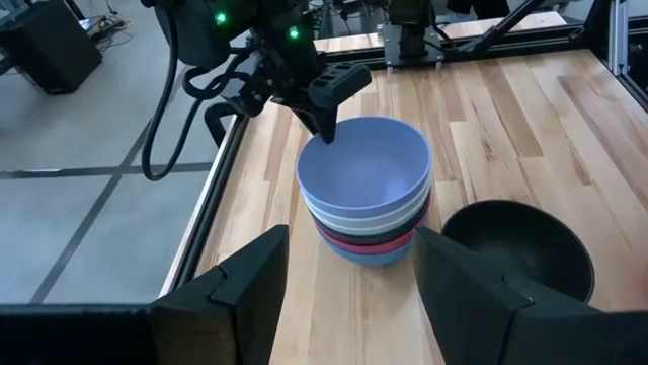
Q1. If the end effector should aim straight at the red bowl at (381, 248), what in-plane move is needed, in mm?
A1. right 52, down 140

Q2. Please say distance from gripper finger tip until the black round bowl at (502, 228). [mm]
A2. 367

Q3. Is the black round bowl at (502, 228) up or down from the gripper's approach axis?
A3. down

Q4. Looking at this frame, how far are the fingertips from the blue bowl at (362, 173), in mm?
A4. 324

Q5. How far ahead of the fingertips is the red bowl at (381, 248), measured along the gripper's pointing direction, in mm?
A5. 231

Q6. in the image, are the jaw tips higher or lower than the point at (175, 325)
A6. higher

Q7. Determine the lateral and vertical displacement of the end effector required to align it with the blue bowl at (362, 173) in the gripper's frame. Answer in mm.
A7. right 37, down 77

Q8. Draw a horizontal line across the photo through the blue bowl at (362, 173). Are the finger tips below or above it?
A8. below

